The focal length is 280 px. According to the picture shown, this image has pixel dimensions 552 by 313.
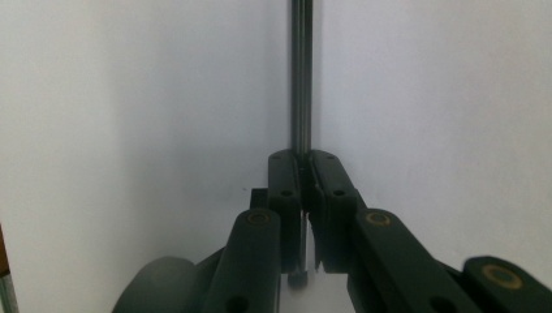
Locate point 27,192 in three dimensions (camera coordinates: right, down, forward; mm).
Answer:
(-102, 15, 116)

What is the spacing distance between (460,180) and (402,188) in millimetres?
22

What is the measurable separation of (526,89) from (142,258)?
0.162m

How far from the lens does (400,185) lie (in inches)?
4.29

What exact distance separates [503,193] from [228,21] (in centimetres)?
12.2

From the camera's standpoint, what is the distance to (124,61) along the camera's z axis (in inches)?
4.17

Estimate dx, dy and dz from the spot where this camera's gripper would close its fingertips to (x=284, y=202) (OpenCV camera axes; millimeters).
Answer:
(-7, 4, -38)

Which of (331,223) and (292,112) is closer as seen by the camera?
(331,223)

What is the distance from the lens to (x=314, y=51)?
10.2 centimetres

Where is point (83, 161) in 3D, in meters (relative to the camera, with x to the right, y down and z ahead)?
(-0.077, 0.002, 0.113)

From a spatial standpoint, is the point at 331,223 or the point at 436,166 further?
the point at 436,166

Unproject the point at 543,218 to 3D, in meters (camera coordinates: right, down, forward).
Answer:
(0.103, 0.024, 0.108)

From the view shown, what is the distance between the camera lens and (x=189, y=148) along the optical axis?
11.0cm

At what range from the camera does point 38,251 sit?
12.0 cm

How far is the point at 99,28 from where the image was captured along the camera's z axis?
105 millimetres

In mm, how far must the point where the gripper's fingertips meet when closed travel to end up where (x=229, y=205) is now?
29

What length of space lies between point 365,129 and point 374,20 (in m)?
0.039

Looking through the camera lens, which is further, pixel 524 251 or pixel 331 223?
pixel 524 251

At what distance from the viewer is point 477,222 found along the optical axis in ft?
0.360

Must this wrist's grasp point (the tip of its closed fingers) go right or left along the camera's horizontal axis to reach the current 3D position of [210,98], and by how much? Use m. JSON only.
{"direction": "left", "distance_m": 0.034}

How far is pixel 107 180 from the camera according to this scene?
11.4 cm

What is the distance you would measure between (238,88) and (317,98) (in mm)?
29

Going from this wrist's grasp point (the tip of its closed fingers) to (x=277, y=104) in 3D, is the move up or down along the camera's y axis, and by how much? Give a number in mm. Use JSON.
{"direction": "up", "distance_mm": 28}

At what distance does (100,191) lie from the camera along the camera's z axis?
0.376ft

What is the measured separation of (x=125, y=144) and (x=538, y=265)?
0.170m
